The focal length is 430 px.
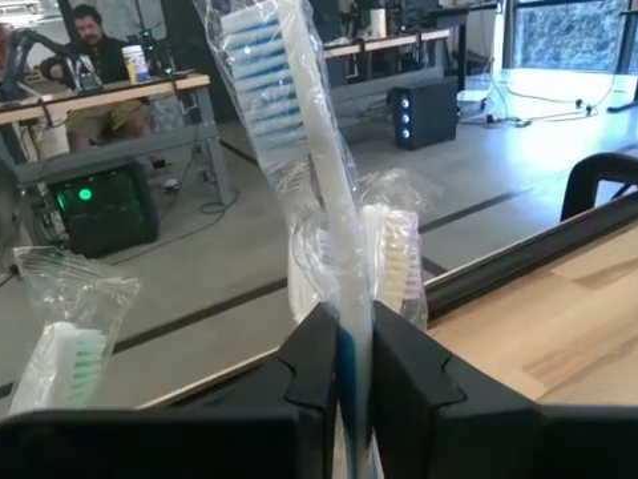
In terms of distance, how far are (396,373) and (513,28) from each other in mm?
5749

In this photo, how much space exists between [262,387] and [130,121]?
315.7cm

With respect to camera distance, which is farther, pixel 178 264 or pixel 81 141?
pixel 81 141

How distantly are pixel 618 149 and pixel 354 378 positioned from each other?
3522mm

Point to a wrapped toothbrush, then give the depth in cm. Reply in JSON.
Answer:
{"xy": [282, 120], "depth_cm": 9.0}

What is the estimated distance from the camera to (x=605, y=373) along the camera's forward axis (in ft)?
0.900

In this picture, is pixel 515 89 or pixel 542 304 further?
pixel 515 89

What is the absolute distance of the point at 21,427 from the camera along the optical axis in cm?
3.4

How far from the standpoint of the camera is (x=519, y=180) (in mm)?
2714

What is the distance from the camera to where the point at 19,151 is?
260.6cm

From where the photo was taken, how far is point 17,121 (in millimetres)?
2523

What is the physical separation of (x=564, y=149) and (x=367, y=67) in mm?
1582

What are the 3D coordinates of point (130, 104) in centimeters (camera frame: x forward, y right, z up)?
(281.8, -124.4, 89.1)

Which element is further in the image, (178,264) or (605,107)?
(605,107)

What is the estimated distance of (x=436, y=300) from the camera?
1.117 ft

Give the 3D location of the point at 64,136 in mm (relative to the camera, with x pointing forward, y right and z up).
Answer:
(2679, -1609, 651)

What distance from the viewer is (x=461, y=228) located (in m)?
2.251

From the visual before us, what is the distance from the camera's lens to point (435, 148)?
3483 millimetres
